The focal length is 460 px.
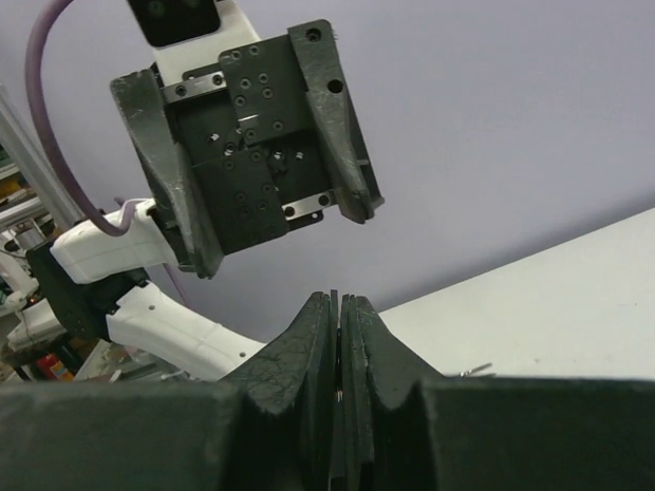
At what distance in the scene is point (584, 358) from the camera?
531mm

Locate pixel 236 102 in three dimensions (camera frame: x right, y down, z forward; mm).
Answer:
(-47, -73, 239)

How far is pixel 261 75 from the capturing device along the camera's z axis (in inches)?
9.38

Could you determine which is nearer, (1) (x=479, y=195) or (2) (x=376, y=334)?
(2) (x=376, y=334)

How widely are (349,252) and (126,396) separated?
72.3 cm

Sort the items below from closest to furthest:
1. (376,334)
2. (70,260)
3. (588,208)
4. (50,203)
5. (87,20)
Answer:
(376,334) → (70,260) → (87,20) → (50,203) → (588,208)

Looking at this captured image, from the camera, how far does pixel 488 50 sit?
633 millimetres

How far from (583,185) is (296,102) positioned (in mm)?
652

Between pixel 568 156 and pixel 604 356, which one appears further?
pixel 568 156

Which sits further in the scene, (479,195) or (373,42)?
(479,195)

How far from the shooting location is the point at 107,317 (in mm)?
509

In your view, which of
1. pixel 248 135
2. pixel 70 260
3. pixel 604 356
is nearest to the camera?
pixel 248 135

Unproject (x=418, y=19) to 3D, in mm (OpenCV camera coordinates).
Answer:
(124, -305, 612)

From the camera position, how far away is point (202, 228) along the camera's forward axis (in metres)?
0.201

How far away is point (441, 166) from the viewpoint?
701 millimetres

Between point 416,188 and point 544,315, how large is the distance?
26.3 centimetres

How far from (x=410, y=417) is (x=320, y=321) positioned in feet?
0.246

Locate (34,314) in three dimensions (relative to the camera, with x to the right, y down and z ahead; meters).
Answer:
(-0.832, 0.195, 1.330)

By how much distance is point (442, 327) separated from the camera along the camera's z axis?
684mm

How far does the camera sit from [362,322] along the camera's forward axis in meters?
0.113

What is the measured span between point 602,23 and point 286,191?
2.044ft

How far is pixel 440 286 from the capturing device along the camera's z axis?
2.596ft

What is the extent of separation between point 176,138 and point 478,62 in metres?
0.546
